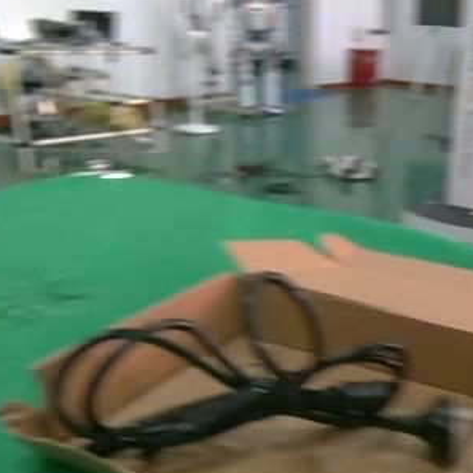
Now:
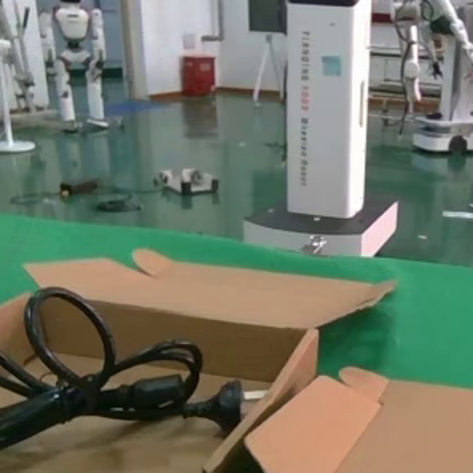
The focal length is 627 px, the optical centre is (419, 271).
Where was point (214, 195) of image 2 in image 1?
[374, 183]
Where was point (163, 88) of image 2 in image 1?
[331, 78]
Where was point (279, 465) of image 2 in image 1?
out of view
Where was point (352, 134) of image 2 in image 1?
out of view
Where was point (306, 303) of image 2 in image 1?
out of view
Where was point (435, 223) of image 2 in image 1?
out of view
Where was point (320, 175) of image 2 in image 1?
out of view
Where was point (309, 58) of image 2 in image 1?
out of view
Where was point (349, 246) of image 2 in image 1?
out of view
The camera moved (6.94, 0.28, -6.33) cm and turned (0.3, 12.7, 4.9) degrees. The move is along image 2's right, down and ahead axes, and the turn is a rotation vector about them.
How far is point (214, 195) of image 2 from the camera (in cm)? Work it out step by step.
Same point in image 1: (374, 183)
Lens distortion: small
Corrected for the turn = (374, 183) rotated by (-0.3, -12.7, -4.9) degrees = (222, 193)
Parallax in x = 222 − 214 = 8 px, too small to triangulate
Depth ≈ 394.8 cm
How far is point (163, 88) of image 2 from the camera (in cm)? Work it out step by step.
Same point in image 1: (331, 78)
Lens distortion: small
Corrected for the turn = (331, 78) rotated by (-0.3, -12.7, -4.9) degrees = (165, 85)
Parallax in y = 85 − 88 = -3 px, too small to triangulate
Depth ≈ 657.8 cm
